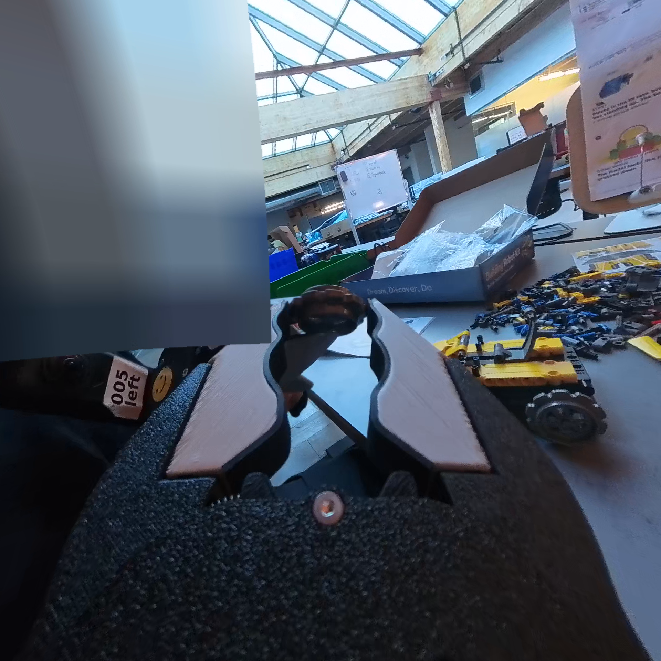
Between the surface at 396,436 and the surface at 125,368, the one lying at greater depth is the surface at 125,368.
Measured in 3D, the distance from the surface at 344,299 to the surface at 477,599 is 104 mm.
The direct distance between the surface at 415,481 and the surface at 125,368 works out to 214 mm.
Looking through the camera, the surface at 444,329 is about 398 mm away.
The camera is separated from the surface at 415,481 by 60 mm.
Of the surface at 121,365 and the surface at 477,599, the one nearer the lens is the surface at 477,599.
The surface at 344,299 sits 129 mm from the camera.
